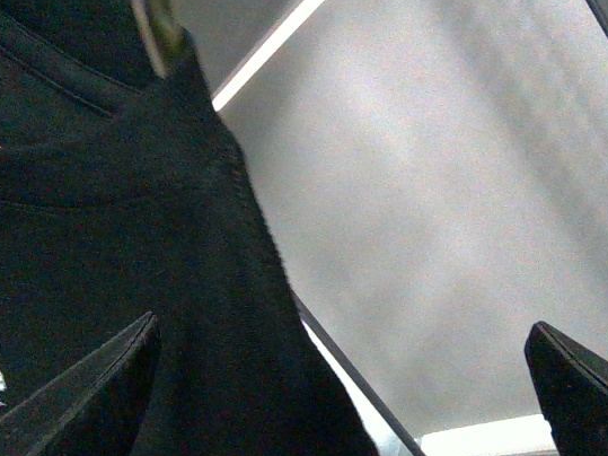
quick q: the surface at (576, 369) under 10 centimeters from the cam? yes
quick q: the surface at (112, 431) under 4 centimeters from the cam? no
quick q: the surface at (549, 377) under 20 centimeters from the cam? yes
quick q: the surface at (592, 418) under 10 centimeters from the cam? yes
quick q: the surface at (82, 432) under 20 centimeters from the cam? yes
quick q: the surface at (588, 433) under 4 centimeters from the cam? no
